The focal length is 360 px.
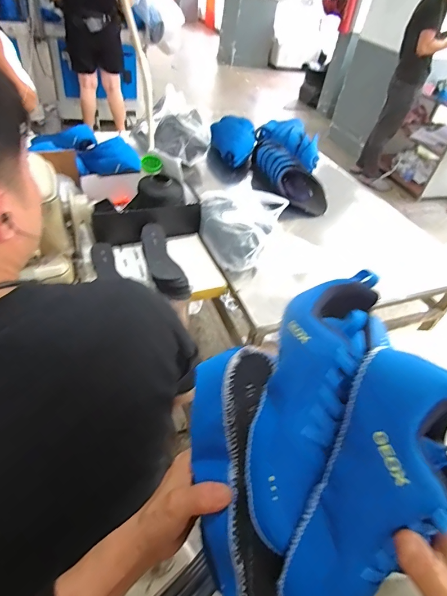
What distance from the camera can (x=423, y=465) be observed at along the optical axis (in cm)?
23.6

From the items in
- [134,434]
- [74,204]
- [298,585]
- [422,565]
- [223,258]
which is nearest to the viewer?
[422,565]

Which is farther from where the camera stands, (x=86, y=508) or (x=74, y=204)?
(x=74, y=204)

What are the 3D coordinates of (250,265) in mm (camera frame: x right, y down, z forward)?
(81, -98, 1068)

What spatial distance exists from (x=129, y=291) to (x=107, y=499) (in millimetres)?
257

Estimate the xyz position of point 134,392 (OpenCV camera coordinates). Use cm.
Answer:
(-11.6, 12.1, 47.1)

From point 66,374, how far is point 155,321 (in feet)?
0.40

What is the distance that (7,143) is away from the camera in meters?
0.34

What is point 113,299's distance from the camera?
0.43m

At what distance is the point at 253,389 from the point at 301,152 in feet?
4.85

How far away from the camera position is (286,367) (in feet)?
1.01

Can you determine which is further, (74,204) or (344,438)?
(74,204)

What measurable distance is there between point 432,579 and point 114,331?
363 millimetres

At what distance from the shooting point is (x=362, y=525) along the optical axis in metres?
0.25

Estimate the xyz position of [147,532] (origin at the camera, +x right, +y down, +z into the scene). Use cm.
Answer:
(-6.7, 20.5, 32.4)

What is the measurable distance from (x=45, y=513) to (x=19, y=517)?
0.03 metres

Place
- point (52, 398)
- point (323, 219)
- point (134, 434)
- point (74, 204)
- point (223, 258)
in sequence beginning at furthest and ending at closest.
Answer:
point (323, 219) > point (223, 258) > point (74, 204) > point (134, 434) > point (52, 398)

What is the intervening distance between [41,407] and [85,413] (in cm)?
5.2

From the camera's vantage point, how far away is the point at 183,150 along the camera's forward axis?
4.668 ft

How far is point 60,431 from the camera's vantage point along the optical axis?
1.436 ft

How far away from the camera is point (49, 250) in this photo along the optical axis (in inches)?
32.45

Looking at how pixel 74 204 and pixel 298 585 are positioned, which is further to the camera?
pixel 74 204

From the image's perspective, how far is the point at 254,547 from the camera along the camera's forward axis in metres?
0.30
